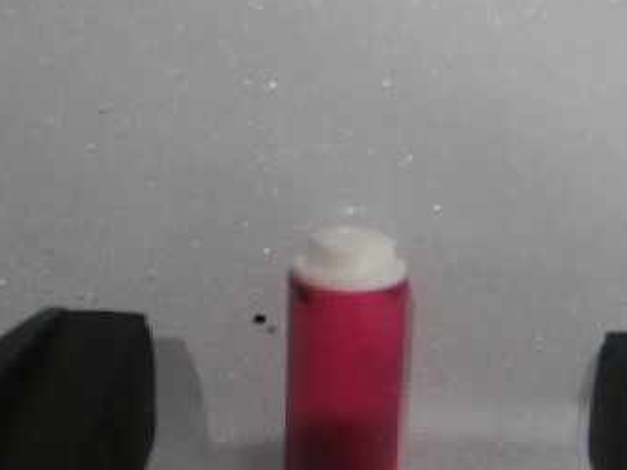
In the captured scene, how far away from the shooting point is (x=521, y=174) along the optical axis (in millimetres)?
125

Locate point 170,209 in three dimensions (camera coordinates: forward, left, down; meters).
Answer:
(0.131, 0.020, -0.004)

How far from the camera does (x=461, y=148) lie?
0.125m

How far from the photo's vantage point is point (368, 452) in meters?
0.121

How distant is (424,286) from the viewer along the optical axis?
0.424 feet

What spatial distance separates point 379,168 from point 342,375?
29 millimetres

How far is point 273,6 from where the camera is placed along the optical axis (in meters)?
0.124

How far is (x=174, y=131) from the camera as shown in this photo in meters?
0.129

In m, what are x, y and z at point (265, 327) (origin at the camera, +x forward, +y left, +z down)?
(0.133, 0.007, 0.013)

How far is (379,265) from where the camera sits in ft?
0.406

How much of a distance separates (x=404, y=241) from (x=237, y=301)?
2.5cm

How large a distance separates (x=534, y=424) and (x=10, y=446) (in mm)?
73

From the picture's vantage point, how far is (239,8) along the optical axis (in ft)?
0.409

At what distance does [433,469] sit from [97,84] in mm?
72

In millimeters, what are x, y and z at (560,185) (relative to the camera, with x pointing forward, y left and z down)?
(124, -34, -7)

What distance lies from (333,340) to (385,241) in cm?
1.7

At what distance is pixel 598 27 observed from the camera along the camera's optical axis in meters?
0.120

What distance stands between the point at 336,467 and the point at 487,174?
0.144 ft
